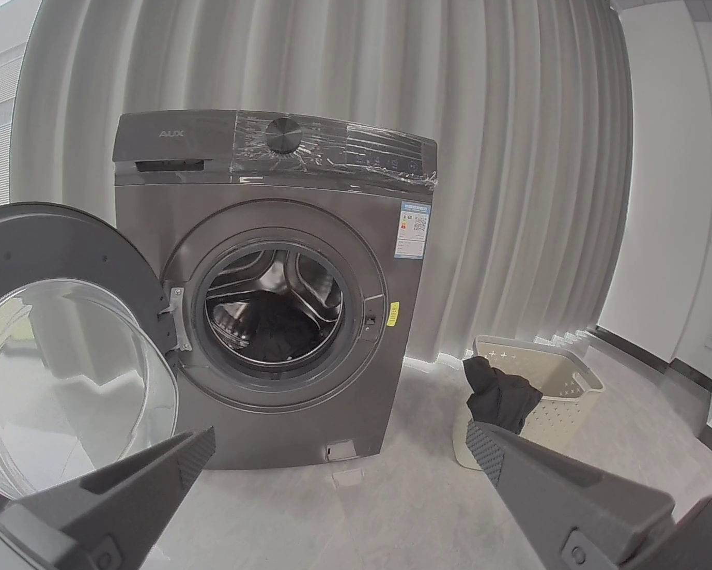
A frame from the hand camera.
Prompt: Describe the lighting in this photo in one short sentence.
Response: The scene is brightly and fairly evenly lit, with pale, washed-out tones.

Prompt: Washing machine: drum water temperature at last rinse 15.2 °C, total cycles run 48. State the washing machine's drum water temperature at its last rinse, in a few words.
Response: 15.2 °C

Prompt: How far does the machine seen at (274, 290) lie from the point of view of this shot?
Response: Maybe 75.6 centimeters.

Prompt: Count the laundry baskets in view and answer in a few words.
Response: One basket

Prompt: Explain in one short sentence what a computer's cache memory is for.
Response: Cache memory keeps frequently used data close to the processor so it can be accessed faster.

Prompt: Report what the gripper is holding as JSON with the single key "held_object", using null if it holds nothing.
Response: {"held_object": null}

